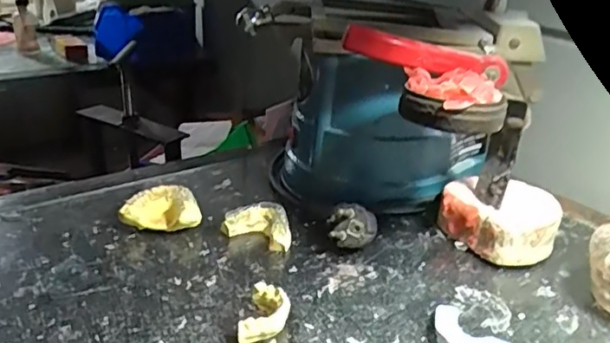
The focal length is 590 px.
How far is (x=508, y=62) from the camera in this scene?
19.51 inches

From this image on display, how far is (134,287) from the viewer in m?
0.425

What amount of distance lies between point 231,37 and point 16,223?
80.8 centimetres

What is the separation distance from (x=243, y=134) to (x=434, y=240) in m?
0.390

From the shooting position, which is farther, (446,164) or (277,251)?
(446,164)

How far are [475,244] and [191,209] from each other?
236 millimetres

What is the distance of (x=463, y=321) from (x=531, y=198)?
151mm

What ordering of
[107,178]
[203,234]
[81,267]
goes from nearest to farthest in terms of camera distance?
[81,267] → [203,234] → [107,178]

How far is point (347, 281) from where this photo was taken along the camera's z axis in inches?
17.46

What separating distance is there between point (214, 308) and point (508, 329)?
20.1 cm

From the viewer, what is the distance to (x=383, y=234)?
506 mm

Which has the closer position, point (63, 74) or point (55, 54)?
point (63, 74)

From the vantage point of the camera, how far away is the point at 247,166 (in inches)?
24.67

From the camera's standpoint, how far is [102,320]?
38.7cm

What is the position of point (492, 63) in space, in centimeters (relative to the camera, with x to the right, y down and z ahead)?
(15.4, -8.9, 48.3)

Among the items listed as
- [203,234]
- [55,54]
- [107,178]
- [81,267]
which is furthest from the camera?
[55,54]

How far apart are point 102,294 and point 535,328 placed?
0.301m

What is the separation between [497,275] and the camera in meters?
0.465

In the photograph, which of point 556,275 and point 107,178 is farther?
point 107,178

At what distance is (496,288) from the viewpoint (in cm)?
44.3

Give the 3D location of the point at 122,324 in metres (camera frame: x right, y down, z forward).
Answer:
(-0.119, 0.100, 0.386)

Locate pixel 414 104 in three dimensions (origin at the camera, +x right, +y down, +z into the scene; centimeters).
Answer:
(7.8, -4.8, 41.9)

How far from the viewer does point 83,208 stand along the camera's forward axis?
52.5 centimetres
